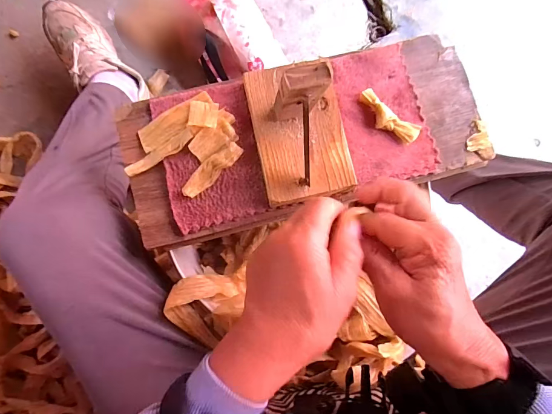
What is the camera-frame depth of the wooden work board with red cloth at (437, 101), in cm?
36.9
